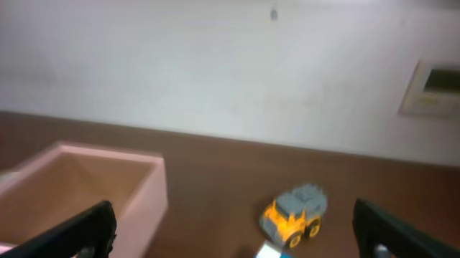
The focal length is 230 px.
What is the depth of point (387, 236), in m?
0.074
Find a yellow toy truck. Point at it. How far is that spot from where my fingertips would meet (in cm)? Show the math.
Where the fingertips would meet: at (227, 213), depth ≈ 9.5 cm
Yellow toy truck: at (291, 218), depth ≈ 33.3 cm
Ahead = object depth - fingertip depth = 33.3 - 9.5 = 23.8 cm
Right of the fingertips ≈ 9.1 cm
Down from the fingertips ≈ 9.5 cm
Total distance = √(ahead² + right² + down²) = √(23.8² + 9.1² + 9.5²) = 27.2 cm
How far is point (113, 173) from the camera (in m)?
0.405
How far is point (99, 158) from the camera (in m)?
0.394
